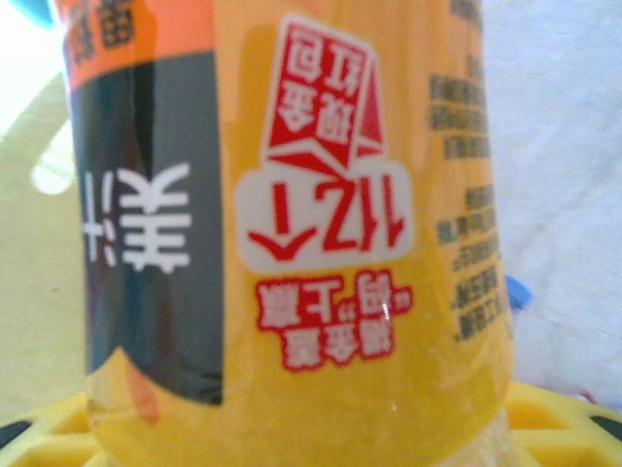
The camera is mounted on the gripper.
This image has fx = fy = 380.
Input: What's the depth to the point at (56, 353) in centimetres?
Output: The picture puts the point at (56, 353) at a depth of 26.0 cm.
Input: Report the depth value at the point at (579, 32). (in centimetres)
Output: The camera's distance to the point at (579, 32) comes out to 42.4 cm.
Input: For the point at (580, 151) and the point at (21, 322), which is farther from the camera?
Output: For the point at (580, 151) versus the point at (21, 322), the deeper object is the point at (580, 151).
Input: please estimate depth for the point at (515, 195)
(in centimetres)
Output: Relative to the camera, the point at (515, 195) sits at a depth of 40.2 cm.
Input: Where along the depth axis is the point at (33, 99), counting from the camera in centimetres?
Output: Seen from the camera, the point at (33, 99) lies at a depth of 25.7 cm.
